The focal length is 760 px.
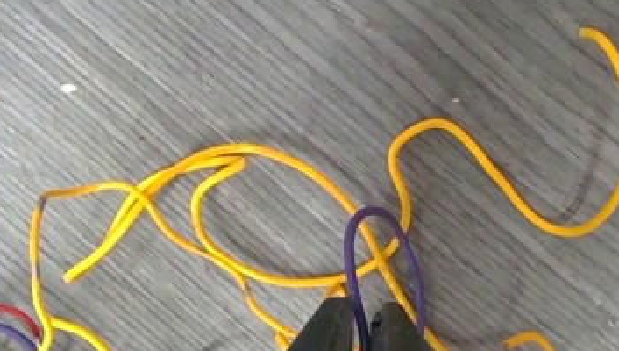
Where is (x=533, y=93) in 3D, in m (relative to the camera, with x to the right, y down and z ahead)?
(0.046, -0.017, 0.153)

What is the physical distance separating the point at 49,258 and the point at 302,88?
7.7cm

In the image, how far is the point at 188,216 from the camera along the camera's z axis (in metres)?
0.178

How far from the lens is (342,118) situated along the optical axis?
0.541 ft

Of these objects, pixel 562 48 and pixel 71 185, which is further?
pixel 71 185

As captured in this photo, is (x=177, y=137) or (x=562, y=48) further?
(x=177, y=137)

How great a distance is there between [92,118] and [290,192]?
50mm

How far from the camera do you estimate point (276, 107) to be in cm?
16.8

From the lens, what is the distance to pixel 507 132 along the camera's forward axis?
156 millimetres

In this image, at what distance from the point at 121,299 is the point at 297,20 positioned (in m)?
0.079

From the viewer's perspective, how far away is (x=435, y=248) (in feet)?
0.539

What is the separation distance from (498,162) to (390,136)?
0.024 m

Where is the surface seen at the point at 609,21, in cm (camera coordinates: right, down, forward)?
(5.9, -3.0, 14.7)

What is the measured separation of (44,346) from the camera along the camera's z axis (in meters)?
0.193

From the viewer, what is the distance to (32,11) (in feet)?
0.590

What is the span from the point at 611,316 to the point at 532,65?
5.6 centimetres

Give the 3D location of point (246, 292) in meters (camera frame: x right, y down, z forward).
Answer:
(-0.014, 0.027, 0.178)

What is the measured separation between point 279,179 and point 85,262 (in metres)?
0.054

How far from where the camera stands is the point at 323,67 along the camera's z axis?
16.4 centimetres

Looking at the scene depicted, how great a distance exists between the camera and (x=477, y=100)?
0.514ft
